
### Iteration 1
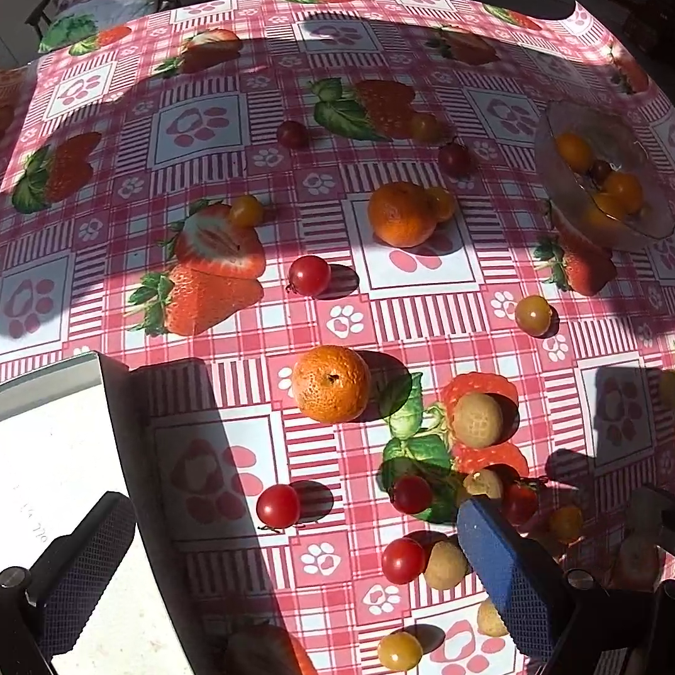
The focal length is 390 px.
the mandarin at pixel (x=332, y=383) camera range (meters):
0.17

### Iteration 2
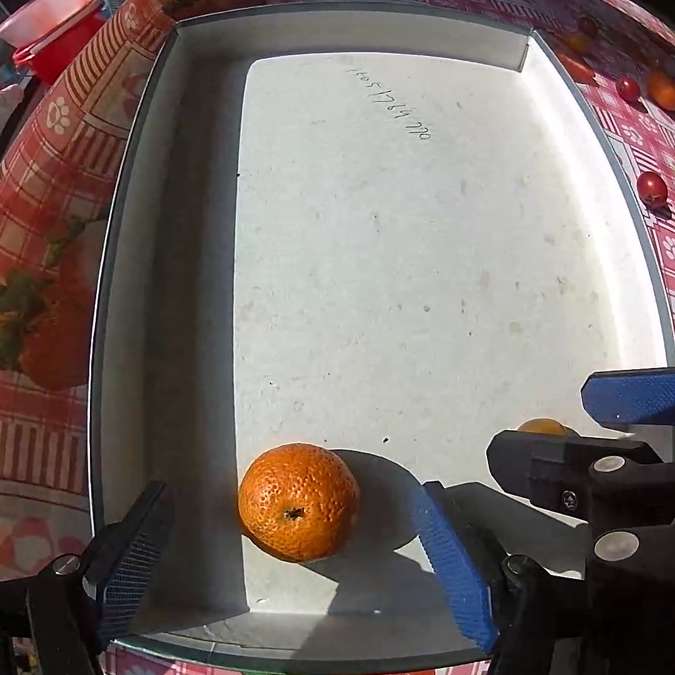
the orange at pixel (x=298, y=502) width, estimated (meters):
0.04
